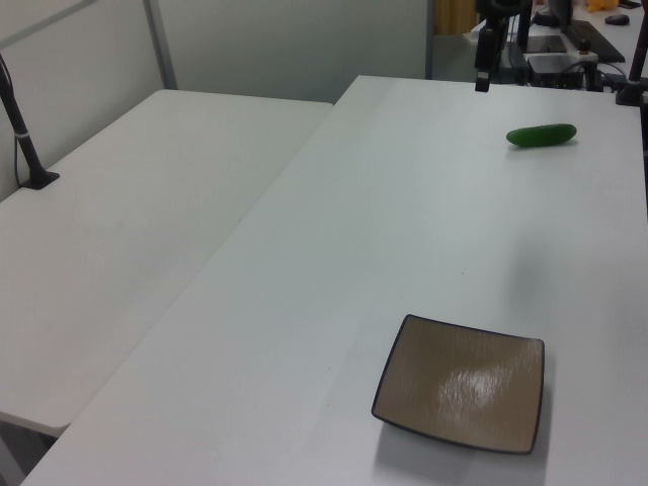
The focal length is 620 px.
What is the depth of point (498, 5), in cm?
94.2
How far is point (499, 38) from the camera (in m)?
0.979
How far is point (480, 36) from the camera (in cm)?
94.8
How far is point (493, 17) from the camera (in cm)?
95.4
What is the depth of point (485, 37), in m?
0.946
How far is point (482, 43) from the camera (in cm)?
95.0
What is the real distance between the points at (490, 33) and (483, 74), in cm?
7.3
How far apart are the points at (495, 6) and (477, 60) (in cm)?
8.2
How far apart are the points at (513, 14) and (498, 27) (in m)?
0.029
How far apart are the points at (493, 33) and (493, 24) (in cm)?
3.1
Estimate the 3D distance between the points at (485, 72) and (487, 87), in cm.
2.9
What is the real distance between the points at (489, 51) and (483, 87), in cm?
6.7
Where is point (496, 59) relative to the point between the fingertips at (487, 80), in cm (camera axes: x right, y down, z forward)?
2.0, -4.1, 1.7
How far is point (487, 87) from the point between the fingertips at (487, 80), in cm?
5.0
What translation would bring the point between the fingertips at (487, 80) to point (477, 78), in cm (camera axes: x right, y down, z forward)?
-2.8, 0.9, -4.5
